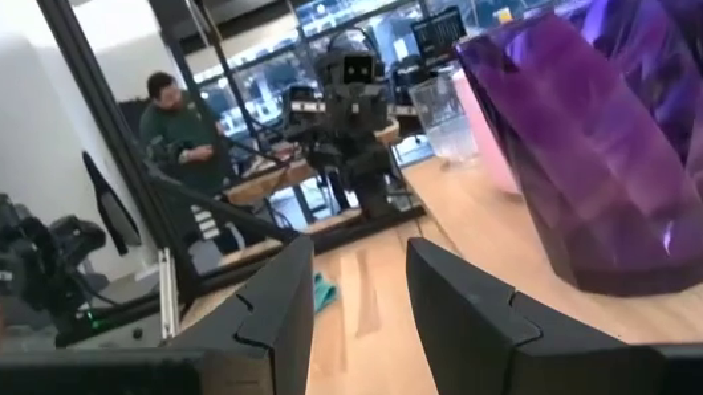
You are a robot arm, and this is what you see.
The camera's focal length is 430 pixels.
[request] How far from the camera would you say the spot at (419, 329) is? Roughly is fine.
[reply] 99 millimeters
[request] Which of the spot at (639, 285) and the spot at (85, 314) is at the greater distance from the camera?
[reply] the spot at (85, 314)
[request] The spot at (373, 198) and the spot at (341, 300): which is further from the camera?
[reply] the spot at (373, 198)
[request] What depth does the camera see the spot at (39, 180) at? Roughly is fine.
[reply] 4056 millimeters
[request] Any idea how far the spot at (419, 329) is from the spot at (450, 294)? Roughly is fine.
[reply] 20 millimeters
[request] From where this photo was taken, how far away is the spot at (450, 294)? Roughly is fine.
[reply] 82 millimeters
